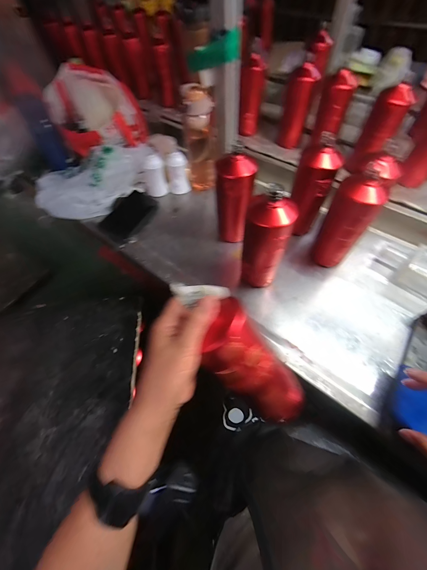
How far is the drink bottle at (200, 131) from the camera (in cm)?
60.4
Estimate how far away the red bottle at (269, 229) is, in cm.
44.2
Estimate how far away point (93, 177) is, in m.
0.601
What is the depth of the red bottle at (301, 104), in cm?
67.5
